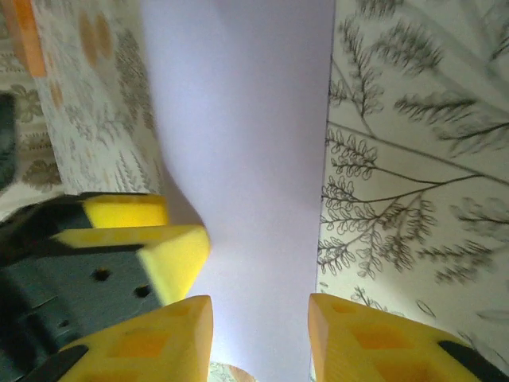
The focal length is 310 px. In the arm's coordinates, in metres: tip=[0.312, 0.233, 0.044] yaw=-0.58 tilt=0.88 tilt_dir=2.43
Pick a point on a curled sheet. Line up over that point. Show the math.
Curled sheet: pixel (239, 68)
Spot straight below the gripper: (329, 267)
Offset right in the picture ~ -0.046 m
Offset up in the picture ~ 0.070 m
Picture right, in the arm's axes = (cos(yaw), sin(yaw)) = (cos(-0.58), sin(-0.58)) = (0.836, -0.548)
Picture up, in the arm's axes = (-sin(yaw), cos(yaw)) = (0.548, 0.836)
Move = offset right * picture right + offset up * picture up = -0.046 * (0.836, -0.548) + 0.070 * (0.548, 0.836) = (0.000, 0.084) m
Goal = tip + move = (0.312, 0.233) + (0.000, 0.084) = (0.312, 0.317) m
Distance to move = sqrt(0.000**2 + 0.084**2) = 0.084 m
Already lined up (within 0.02 m)? 0.084 >= 0.02, so no
